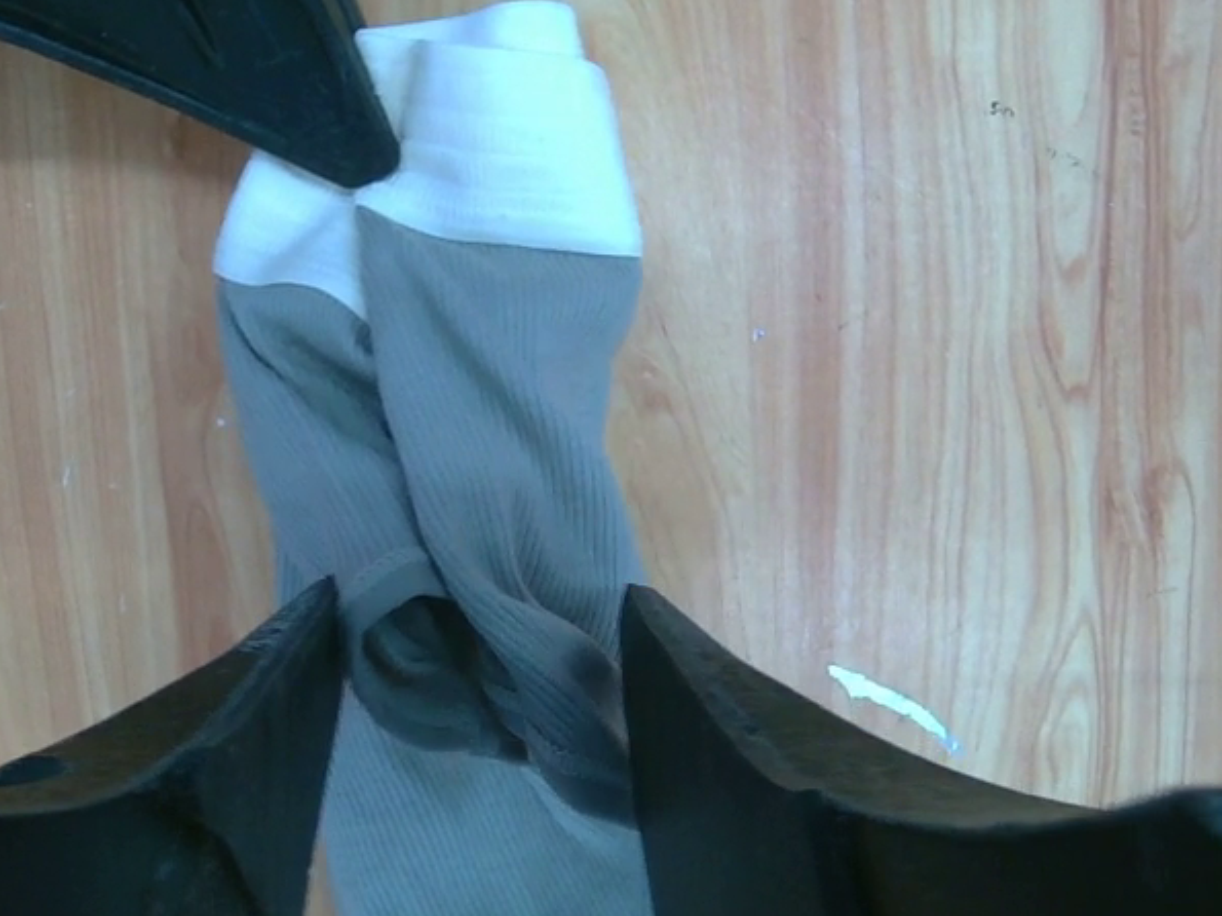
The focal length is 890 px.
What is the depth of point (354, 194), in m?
0.169
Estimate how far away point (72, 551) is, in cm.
21.1
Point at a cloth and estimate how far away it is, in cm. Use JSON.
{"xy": [428, 292], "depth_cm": 16.2}
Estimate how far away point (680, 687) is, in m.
0.100
